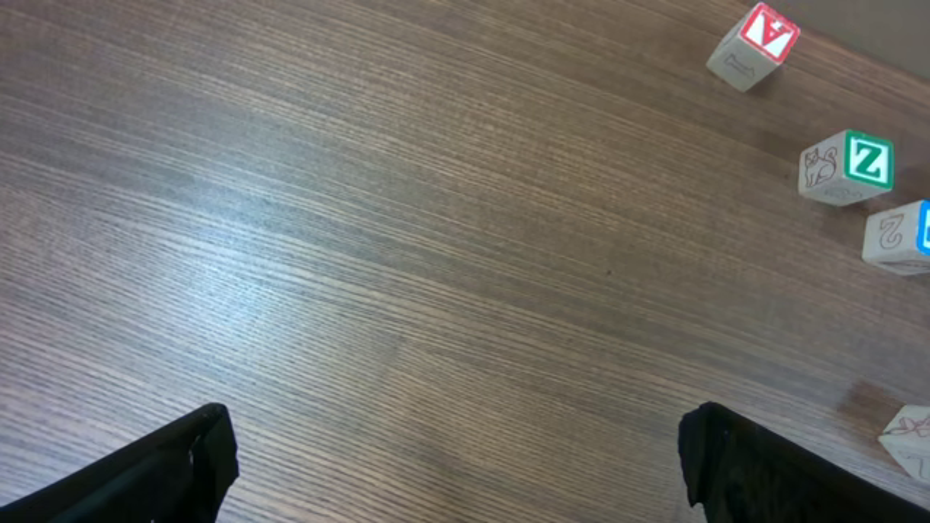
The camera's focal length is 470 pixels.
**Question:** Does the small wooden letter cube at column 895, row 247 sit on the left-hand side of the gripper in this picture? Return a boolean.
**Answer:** False

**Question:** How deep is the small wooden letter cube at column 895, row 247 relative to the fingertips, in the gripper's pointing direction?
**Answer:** 0.169 meters

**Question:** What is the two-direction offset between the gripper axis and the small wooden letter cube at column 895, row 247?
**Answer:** Right 0.241 meters and down 0.035 meters

